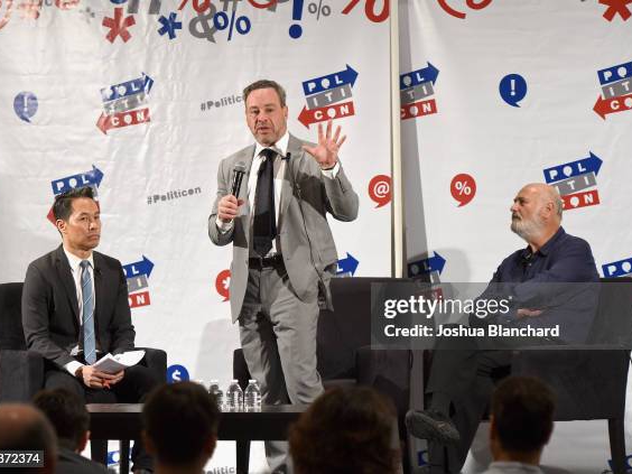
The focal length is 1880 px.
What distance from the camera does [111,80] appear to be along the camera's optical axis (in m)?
11.2

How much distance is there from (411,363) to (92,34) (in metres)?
3.38

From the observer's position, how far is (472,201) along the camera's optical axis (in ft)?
35.9

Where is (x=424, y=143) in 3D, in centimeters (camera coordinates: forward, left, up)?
(1109, -64, 55)

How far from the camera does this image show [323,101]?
11.1m

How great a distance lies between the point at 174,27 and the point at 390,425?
7908 millimetres

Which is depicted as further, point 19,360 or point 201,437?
point 19,360

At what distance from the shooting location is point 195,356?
1113 cm

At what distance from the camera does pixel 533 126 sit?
434 inches

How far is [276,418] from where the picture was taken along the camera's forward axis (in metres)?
7.20

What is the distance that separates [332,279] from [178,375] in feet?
4.81

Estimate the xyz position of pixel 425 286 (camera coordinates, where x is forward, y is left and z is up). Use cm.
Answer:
(953, -55, -25)

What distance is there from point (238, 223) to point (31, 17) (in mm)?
3139

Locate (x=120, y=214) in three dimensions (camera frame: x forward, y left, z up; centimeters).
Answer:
(1121, 117, 13)

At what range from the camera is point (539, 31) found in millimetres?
11099

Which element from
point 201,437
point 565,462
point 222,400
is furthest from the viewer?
point 565,462

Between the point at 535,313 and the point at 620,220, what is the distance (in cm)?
270

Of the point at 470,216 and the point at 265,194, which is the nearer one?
the point at 265,194

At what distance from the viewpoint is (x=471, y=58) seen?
11.1 metres

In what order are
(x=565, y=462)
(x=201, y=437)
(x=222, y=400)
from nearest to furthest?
(x=201, y=437)
(x=222, y=400)
(x=565, y=462)

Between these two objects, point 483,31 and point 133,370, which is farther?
point 483,31

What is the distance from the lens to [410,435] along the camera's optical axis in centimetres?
860

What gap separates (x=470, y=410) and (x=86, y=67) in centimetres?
393
